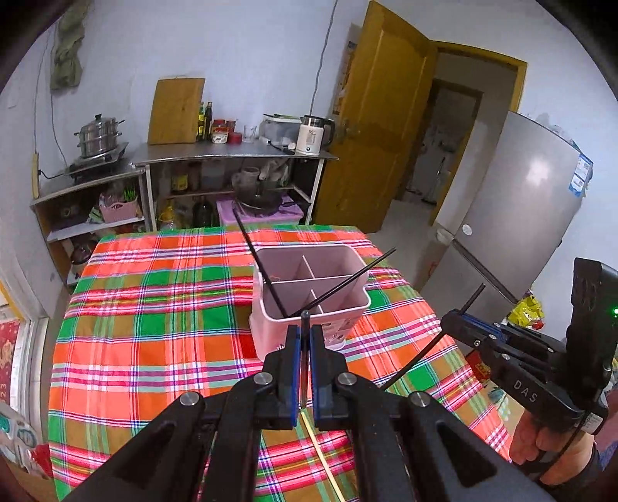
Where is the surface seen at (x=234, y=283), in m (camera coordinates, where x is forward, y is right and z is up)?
(0.417, -0.130, -0.024)

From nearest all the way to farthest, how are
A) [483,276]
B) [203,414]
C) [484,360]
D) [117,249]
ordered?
[203,414]
[484,360]
[117,249]
[483,276]

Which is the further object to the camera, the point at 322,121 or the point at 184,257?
the point at 322,121

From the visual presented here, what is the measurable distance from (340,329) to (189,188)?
4.784 ft

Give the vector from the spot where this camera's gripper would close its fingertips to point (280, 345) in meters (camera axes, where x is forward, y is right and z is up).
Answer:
(0.179, -0.035, -0.067)

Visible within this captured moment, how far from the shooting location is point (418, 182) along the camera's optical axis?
3.384 m

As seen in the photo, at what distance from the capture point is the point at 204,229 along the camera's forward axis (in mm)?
563

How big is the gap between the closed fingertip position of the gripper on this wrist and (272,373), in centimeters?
4.8

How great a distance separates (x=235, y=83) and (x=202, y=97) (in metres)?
0.236

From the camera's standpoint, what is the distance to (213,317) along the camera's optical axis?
35.7cm

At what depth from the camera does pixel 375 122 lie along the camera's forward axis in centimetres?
140.8

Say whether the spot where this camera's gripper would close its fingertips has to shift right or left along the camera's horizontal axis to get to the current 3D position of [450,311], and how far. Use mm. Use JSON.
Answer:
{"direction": "right", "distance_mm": 122}

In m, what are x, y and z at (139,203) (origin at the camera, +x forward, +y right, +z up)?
(0.989, -0.878, 0.351)

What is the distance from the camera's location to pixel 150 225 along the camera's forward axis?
108.5 cm

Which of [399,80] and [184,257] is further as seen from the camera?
[399,80]

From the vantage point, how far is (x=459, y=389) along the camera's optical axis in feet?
1.095

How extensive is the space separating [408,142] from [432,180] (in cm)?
230.2

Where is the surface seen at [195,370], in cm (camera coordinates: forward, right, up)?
(28.8, -15.7, -14.1)

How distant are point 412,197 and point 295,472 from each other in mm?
3880

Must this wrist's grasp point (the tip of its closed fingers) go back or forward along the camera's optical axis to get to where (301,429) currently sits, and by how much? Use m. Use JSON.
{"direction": "forward", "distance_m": 0.131}

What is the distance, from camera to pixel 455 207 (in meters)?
2.483

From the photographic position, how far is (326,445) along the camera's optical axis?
249mm

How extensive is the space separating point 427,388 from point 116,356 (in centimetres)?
50.6

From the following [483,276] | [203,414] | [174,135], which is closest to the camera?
[203,414]

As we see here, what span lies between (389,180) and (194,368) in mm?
2051

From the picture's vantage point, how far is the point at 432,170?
3.347 meters
